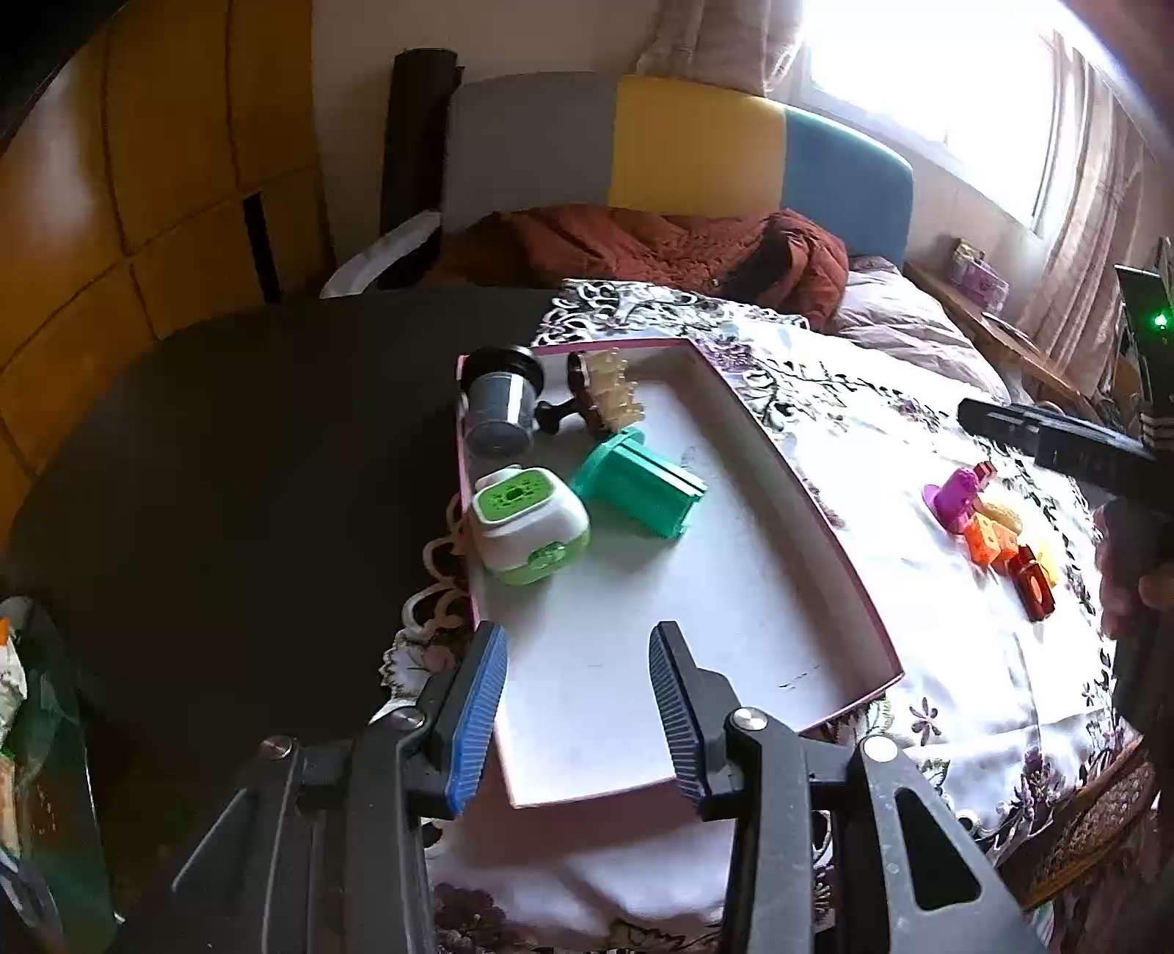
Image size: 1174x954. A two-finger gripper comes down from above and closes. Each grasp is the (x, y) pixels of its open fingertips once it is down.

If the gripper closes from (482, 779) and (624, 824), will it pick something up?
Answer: No

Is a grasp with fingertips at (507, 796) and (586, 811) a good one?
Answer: No

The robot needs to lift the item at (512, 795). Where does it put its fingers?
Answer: [[553, 841], [577, 765]]

